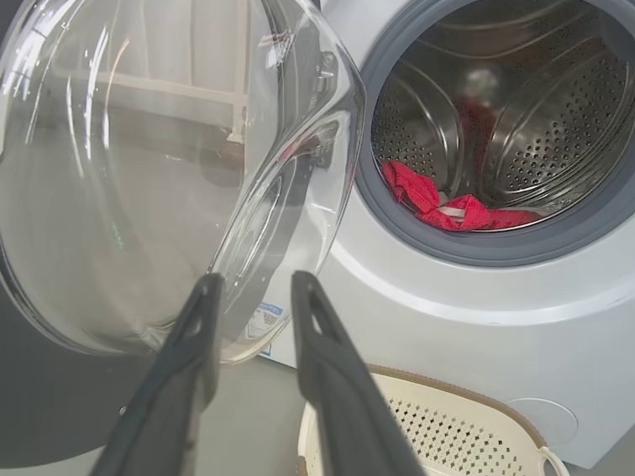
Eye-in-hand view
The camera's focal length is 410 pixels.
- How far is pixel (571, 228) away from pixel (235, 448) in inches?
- 21.4 inches
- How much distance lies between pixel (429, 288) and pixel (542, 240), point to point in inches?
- 5.8 inches
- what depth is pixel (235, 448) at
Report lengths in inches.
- 23.9 inches
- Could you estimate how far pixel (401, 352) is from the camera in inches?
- 25.3 inches
